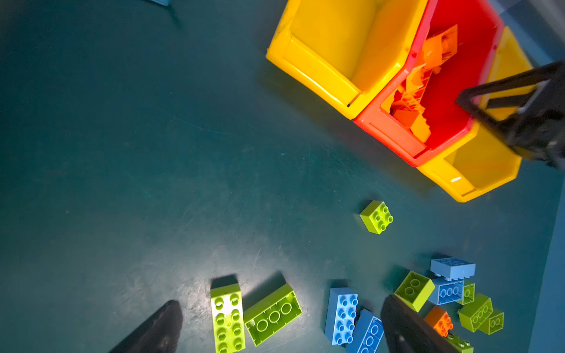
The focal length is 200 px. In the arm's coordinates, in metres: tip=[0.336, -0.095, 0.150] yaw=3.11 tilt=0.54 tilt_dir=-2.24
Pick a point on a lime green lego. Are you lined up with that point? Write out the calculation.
Lime green lego: at (271, 314)
Spot straight below the gripper: (235, 231)
Offset right in the picture ≈ 0.038 m
Offset up in the picture ≈ -0.090 m
Picture right, in the arm's axes = (cos(yaw), sin(yaw)) = (cos(3.11), sin(3.11)) = (-1.000, 0.032)
Picture up, in the arm's axes = (-sin(yaw), cos(yaw)) = (-0.032, -1.000)
Move = offset right * picture right + offset up * picture up = 0.038 * (-1.000, 0.032) + (-0.090) * (-0.032, -1.000) = (-0.035, 0.091) m
Goal = tip + move = (0.336, -0.095) + (-0.035, 0.091) = (0.301, -0.004) m
Length of the move = sqrt((-0.035)^2 + 0.091^2) = 0.097 m
Lined up (within 0.02 m)? 0.097 >= 0.02, so no
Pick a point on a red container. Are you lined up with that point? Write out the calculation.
Red container: at (473, 15)
Spot straight below the gripper: (235, 231)
Offset right in the picture ≈ 0.287 m
Offset up in the picture ≈ 0.249 m
Picture right, in the arm's axes = (cos(yaw), sin(yaw)) = (cos(3.11), sin(3.11)) = (-1.000, 0.032)
Picture up, in the arm's axes = (-sin(yaw), cos(yaw)) = (-0.032, -1.000)
Move = offset right * picture right + offset up * picture up = 0.287 * (-1.000, 0.032) + 0.249 * (-0.032, -1.000) = (-0.295, -0.240) m
Goal = tip + move = (0.336, -0.095) + (-0.295, -0.240) = (0.041, -0.335) m
Length of the move = sqrt((-0.295)^2 + (-0.240)^2) = 0.380 m
Lined up (within 0.02 m)? 0.380 >= 0.02, so no
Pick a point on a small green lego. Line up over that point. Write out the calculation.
Small green lego: at (375, 216)
Spot straight below the gripper: (235, 231)
Offset right in the picture ≈ 0.182 m
Offset up in the picture ≈ 0.010 m
Picture right, in the arm's axes = (cos(yaw), sin(yaw)) = (cos(3.11), sin(3.11)) = (-1.000, 0.032)
Picture up, in the arm's axes = (-sin(yaw), cos(yaw)) = (-0.032, -1.000)
Move = offset right * picture right + offset up * picture up = 0.182 * (-1.000, 0.032) + 0.010 * (-0.032, -1.000) = (-0.182, -0.004) m
Goal = tip + move = (0.336, -0.095) + (-0.182, -0.004) = (0.154, -0.099) m
Length of the move = sqrt((-0.182)^2 + (-0.004)^2) = 0.182 m
Lined up before the move (within 0.02 m)? 0.182 >= 0.02, so no
